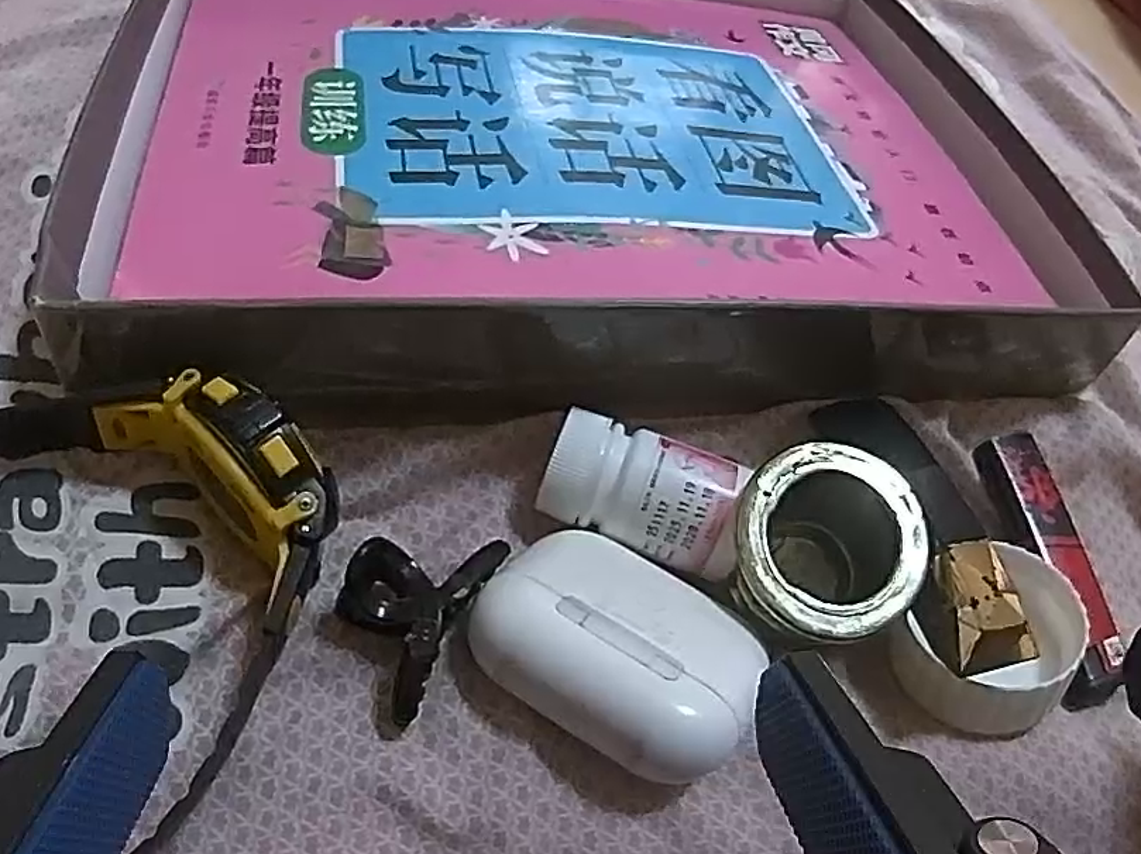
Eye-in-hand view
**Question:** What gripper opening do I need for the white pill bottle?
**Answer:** About 2.5 cm.

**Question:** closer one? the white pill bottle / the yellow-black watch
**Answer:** The yellow-black watch.

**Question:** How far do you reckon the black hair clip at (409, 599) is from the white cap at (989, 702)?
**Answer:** About 12.9 cm.

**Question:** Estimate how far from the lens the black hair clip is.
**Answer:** About 16.9 cm.

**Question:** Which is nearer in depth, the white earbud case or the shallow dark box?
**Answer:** The white earbud case.

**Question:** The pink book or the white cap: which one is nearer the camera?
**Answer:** The white cap.

